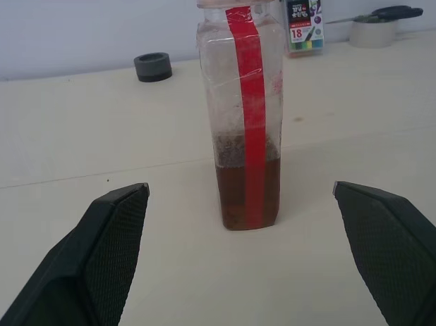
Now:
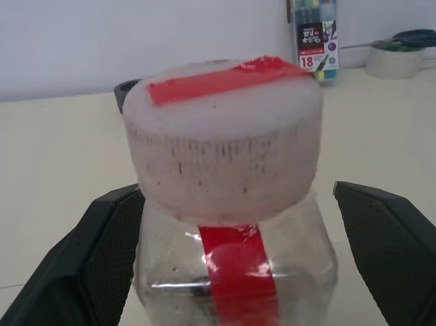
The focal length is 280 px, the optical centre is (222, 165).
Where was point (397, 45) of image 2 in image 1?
[375, 19]
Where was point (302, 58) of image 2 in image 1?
[292, 30]
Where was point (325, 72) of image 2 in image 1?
[312, 41]
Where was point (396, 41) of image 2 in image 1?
[374, 15]
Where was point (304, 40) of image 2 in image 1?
[293, 15]
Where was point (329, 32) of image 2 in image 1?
[314, 8]
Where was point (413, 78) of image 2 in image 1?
[389, 46]
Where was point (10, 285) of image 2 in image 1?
[76, 176]
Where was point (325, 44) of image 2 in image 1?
[312, 17]
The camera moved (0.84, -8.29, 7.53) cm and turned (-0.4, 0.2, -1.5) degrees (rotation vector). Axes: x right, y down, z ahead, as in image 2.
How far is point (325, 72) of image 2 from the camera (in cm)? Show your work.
In image 1: (312, 41)
Lens distortion: small
With the camera's turn undone = (312, 41) rotated by (0.4, -0.2, 1.5) degrees = (314, 41)
Disparity in y = 41 - 72 = -31 px
Pixels from centre = 41 - 165 = -124 px
Depth = (focal length · move down - pixels from centre · move ahead) / disparity = (280 · (-8.29) - (-124) · 7.53) / (-31) = (-2321.2 - (-933.72)) / (-31) = -1387.48 / (-31) = 44.8 cm
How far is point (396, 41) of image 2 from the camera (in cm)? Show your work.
In image 1: (374, 15)
Lens distortion: small
With the camera's turn undone = (374, 15) rotated by (0.4, -0.2, 1.5) degrees = (377, 17)
Disparity in y = 17 - 41 = -24 px
Pixels from centre = 17 - 165 = -148 px
Depth = (focal length · move down - pixels from centre · move ahead) / disparity = (280 · (-8.29) - (-148) · 7.53) / (-24) = (-2321.2 - (-1114.44)) / (-24) = -1206.76 / (-24) = 50.3 cm
